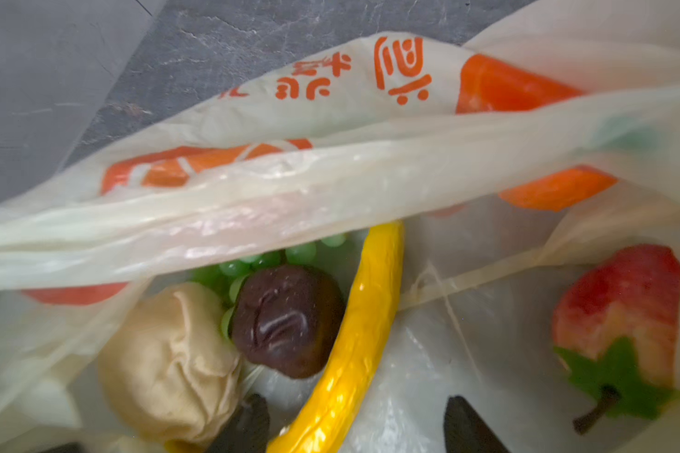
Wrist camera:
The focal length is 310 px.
**In an unmirrored copy of the camera image, which side of the strawberry @ <619, 304> would the yellow banana appear on: right or left?**
left

**If a tape measure were stretched from the strawberry @ <619, 304> to the yellow banana, which way would it unroll in the image, right or left?**
left

